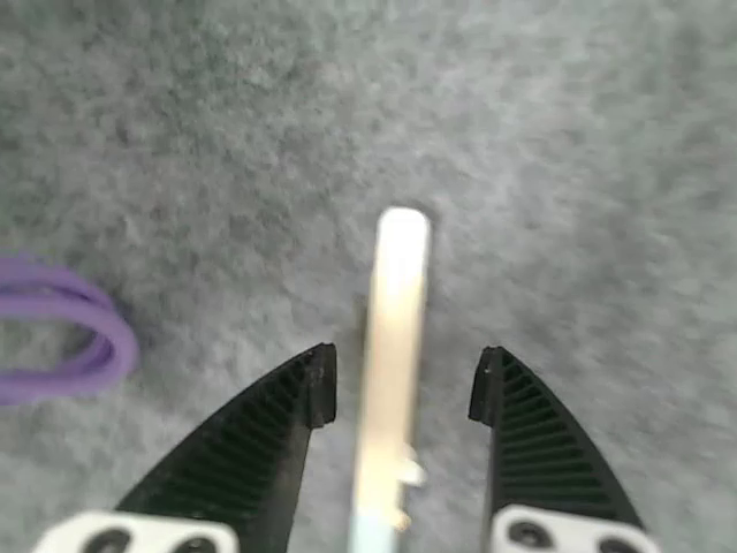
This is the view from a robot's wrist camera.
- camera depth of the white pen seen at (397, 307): 4.8 in
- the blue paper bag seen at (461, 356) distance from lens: not in the image
